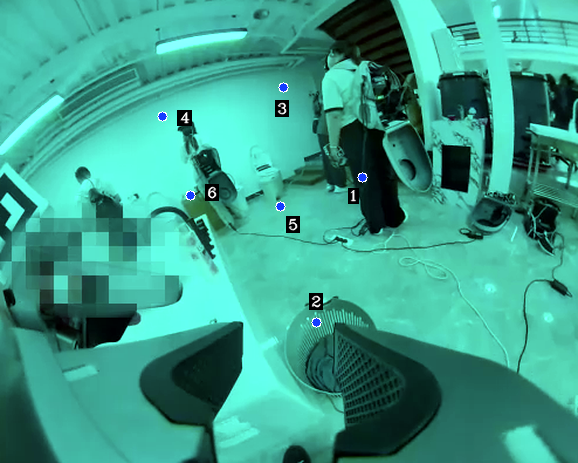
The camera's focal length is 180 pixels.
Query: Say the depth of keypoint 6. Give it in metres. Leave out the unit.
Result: 2.47
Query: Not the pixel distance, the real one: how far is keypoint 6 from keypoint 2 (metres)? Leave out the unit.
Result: 2.57
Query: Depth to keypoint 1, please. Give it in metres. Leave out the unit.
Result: 1.21
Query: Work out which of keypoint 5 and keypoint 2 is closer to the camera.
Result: keypoint 2
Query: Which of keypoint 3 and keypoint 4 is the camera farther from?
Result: keypoint 3
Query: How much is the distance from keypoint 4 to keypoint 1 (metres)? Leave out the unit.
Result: 3.35
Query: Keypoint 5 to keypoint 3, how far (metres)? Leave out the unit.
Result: 2.82
